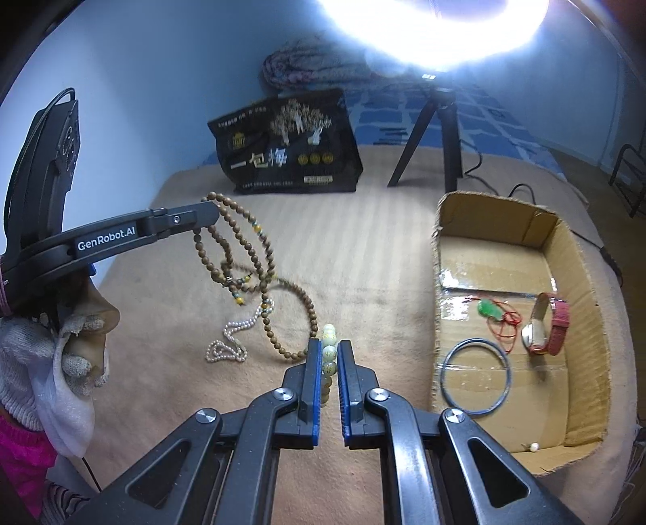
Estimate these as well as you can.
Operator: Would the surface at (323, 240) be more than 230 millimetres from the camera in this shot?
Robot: yes
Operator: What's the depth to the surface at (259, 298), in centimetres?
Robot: 28.3
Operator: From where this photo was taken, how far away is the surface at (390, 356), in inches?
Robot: 8.4
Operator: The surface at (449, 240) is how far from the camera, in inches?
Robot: 10.5
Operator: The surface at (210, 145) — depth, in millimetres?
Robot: 669
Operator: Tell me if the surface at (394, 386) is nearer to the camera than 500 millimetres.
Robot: yes
